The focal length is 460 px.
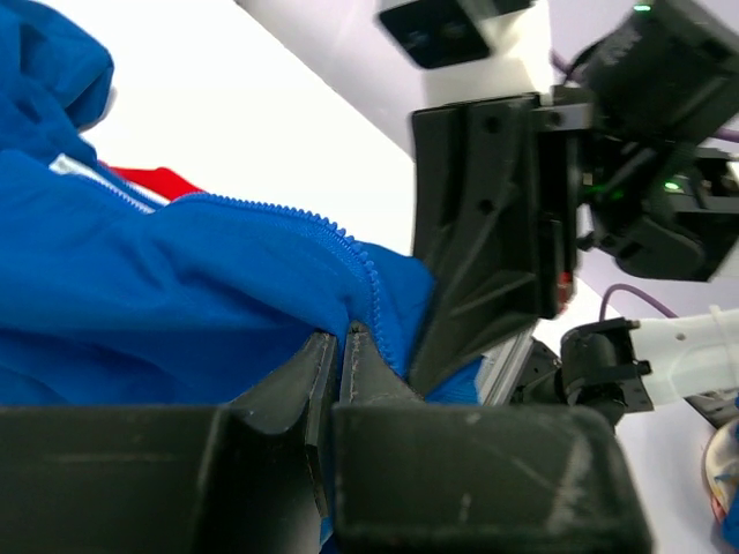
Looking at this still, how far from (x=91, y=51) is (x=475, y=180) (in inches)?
17.05

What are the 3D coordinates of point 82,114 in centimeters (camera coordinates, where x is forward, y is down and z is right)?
(43.6, -16.2, -27.1)

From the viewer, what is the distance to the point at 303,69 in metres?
0.686

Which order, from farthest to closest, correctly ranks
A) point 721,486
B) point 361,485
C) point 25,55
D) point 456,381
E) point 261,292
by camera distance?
point 721,486 → point 25,55 → point 456,381 → point 261,292 → point 361,485

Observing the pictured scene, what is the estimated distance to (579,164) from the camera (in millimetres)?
200

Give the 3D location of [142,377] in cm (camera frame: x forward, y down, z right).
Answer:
(17.2, 3.7, -8.3)

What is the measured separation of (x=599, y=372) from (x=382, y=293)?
316mm

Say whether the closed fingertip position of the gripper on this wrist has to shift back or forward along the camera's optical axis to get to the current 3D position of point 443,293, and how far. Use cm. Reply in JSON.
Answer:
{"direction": "forward", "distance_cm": 3.3}

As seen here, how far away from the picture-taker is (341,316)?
0.137 meters

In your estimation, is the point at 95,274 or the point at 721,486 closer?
the point at 95,274

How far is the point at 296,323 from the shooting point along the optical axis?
145 millimetres

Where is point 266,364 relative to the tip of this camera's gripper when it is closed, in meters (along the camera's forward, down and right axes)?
(0.009, 0.012, -0.028)

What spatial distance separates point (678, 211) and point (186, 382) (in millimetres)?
269

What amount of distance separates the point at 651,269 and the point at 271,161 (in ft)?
1.374

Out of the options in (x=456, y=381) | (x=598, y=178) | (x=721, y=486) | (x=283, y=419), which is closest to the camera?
(x=283, y=419)

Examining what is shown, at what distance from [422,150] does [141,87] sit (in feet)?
1.472

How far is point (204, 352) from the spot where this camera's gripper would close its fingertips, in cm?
5.1

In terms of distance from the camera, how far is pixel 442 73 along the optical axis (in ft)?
0.703

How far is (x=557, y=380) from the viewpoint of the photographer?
45.8cm

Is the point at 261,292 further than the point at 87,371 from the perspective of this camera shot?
No

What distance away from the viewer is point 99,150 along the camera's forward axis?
0.443m

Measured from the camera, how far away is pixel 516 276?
0.671 ft

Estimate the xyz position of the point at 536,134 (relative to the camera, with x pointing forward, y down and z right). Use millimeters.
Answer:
(192, -63, 75)

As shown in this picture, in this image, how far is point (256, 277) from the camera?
14.2cm

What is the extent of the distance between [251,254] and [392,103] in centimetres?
63.3

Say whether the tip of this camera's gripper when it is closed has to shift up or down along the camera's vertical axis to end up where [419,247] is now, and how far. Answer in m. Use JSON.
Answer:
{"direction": "up", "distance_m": 0.032}

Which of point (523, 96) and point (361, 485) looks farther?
point (523, 96)
